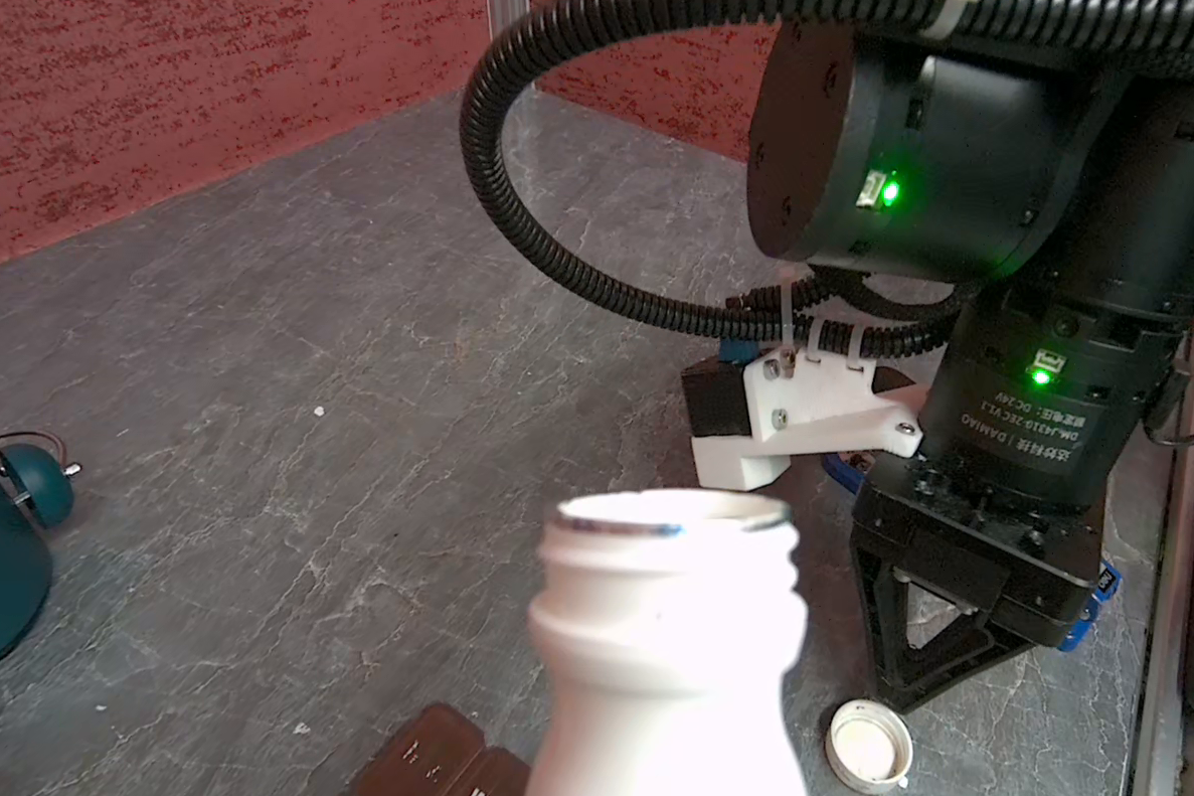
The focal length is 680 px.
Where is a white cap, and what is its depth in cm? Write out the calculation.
Pixel: (868, 744)
Endpoints: (826, 747), (911, 747)
Span in the image = 911 − 826 = 85 px
Real span ≈ 3.5 cm
Depth = focal length × real span ÷ span in the image = 680 × 3.5 ÷ 85 = 28.0 cm
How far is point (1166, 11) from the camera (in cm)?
12.4
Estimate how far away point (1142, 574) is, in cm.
35.2
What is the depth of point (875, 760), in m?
0.28
